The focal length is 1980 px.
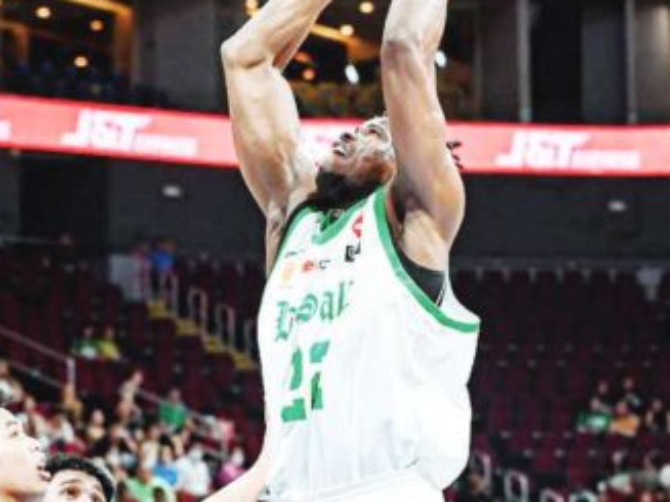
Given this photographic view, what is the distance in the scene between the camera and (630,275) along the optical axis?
30.2 m

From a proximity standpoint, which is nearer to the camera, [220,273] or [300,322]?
[300,322]

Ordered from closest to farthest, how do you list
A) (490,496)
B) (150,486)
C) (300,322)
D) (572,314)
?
(300,322) < (150,486) < (490,496) < (572,314)

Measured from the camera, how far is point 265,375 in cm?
449

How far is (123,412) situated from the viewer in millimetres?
20998

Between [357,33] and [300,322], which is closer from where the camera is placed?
[300,322]

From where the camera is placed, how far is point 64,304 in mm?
25152

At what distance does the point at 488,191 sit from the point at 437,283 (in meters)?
26.8

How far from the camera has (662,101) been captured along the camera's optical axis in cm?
3081

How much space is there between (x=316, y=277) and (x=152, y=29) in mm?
25145

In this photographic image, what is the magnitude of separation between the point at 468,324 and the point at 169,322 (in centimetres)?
2168

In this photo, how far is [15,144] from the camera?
24.9m

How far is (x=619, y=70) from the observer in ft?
99.9

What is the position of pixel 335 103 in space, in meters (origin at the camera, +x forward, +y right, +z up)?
(30.06, 0.00, 2.24)

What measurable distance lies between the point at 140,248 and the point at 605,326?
669cm

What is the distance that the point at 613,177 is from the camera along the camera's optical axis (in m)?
31.0

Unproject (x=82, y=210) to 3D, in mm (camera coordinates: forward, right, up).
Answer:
(29234, -3734, 607)

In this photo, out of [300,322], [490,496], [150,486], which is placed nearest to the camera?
[300,322]

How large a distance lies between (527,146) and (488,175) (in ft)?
11.4

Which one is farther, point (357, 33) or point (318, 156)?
point (357, 33)

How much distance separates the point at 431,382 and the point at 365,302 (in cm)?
23

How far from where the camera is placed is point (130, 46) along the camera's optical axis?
2943cm

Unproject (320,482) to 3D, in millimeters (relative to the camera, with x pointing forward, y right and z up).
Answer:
(4273, -31, -502)
